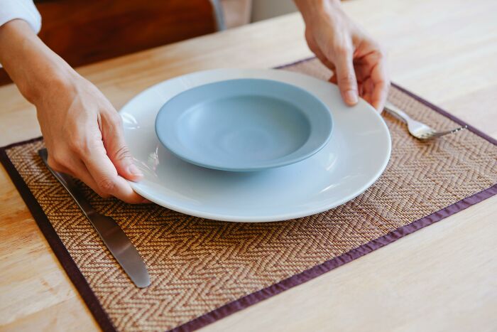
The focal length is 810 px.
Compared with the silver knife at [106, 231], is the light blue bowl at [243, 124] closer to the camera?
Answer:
no
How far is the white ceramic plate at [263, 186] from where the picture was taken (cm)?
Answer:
76.6 cm
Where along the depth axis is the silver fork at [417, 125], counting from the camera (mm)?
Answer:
897 mm
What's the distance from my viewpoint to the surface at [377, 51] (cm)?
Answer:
96.6 cm
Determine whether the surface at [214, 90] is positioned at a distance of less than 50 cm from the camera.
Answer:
no
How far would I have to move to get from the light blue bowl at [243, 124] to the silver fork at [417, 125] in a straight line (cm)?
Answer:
19.6 cm
